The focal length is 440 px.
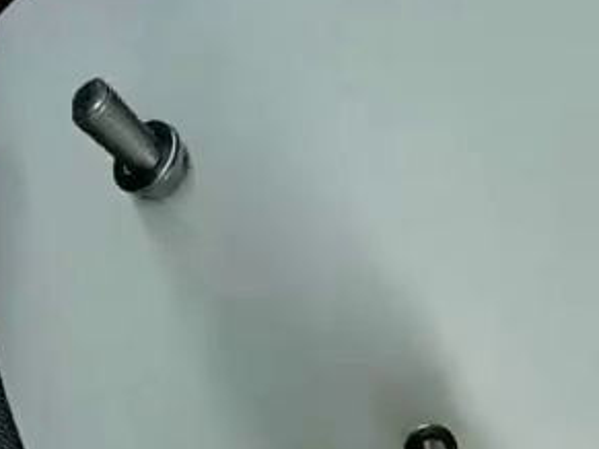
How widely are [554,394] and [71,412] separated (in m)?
0.227

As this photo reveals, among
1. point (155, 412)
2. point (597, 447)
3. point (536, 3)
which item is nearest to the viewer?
point (597, 447)

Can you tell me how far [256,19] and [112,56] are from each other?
10.4cm

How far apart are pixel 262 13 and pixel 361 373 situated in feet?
0.670

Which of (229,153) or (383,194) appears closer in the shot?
(383,194)

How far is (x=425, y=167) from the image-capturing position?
7.13 inches

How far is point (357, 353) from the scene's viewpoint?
0.162 m

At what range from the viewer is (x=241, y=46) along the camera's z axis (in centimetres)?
23.1

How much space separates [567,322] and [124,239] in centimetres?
20.5

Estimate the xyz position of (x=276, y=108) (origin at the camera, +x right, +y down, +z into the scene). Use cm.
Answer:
(-1.3, -5.7, 20.9)

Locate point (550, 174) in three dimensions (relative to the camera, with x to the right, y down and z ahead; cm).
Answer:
(10.8, -2.5, 16.7)

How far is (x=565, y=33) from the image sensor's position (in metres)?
0.191

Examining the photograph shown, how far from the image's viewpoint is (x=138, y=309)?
19.2 centimetres

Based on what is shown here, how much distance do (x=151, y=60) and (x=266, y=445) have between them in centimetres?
22.1

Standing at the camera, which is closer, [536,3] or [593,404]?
[593,404]

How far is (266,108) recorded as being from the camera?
0.691ft

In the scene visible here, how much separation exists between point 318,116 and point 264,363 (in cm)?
11.3

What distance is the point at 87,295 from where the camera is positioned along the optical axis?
0.665 feet

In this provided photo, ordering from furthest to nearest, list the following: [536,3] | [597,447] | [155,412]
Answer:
[536,3], [155,412], [597,447]

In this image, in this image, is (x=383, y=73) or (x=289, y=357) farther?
(x=383, y=73)

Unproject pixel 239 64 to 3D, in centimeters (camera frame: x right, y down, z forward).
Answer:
(-3.6, -8.6, 22.6)

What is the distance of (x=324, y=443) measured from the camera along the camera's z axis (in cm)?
15.4

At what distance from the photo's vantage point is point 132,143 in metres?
0.177
